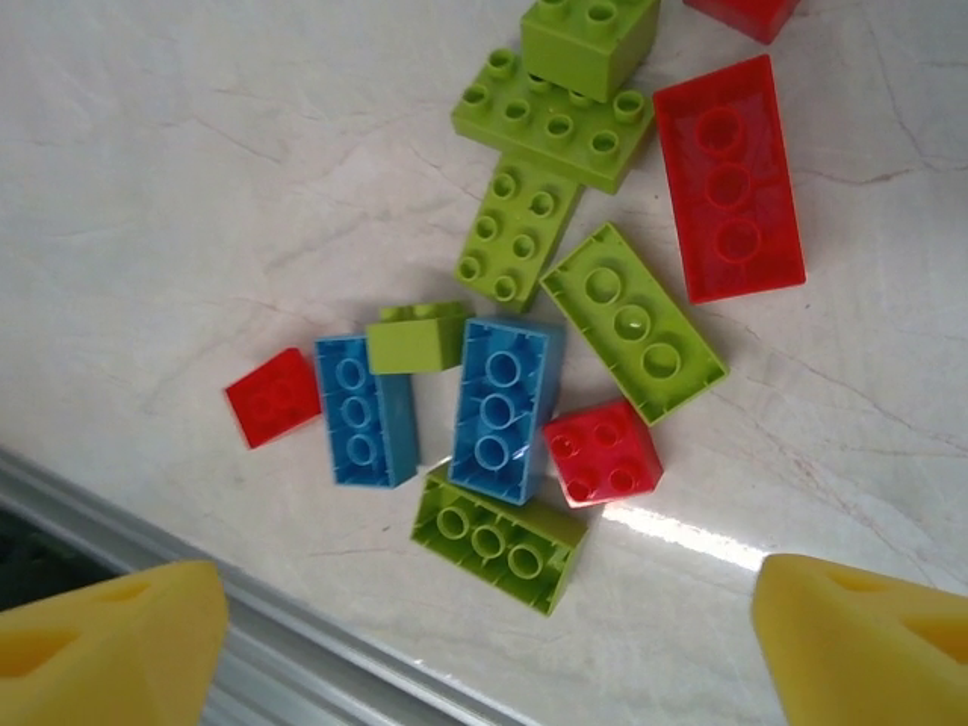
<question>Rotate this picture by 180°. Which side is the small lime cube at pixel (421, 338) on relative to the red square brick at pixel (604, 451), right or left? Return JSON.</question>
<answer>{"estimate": "right"}</answer>
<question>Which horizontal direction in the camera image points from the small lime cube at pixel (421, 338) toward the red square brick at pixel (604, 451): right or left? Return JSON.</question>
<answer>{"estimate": "right"}</answer>
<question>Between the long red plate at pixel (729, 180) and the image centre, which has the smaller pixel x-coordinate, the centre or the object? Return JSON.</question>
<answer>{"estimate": "the centre"}</answer>
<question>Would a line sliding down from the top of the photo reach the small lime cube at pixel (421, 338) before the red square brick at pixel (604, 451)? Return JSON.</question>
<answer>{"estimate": "yes"}</answer>
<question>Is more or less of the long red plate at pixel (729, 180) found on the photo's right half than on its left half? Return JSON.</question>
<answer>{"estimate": "more"}</answer>
